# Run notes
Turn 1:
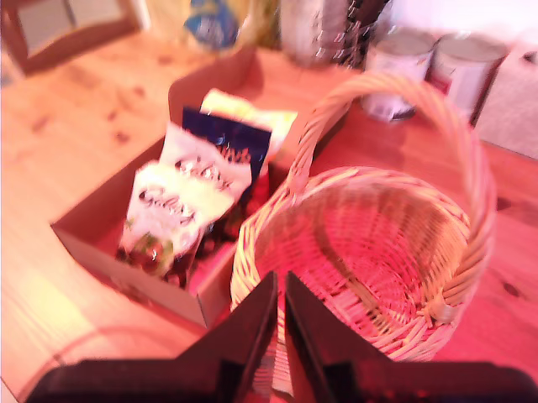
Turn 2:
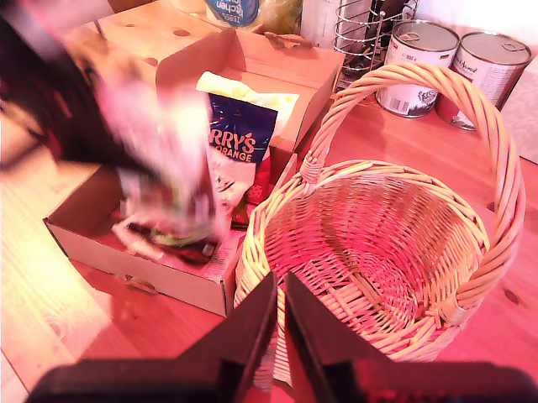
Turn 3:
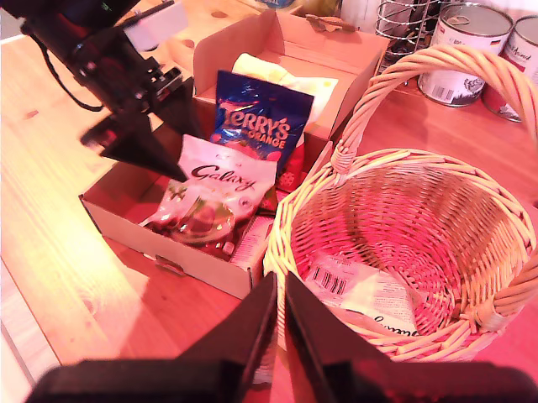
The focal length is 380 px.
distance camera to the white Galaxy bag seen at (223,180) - 0.418 metres.
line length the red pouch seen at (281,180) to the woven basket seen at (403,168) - 0.152 metres.
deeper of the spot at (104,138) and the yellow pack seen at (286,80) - The yellow pack seen at (286,80).
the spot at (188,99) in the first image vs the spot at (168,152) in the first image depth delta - 0.149 metres.
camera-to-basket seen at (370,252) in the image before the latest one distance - 0.419 metres.
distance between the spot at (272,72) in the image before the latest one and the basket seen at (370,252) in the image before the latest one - 0.362 metres.
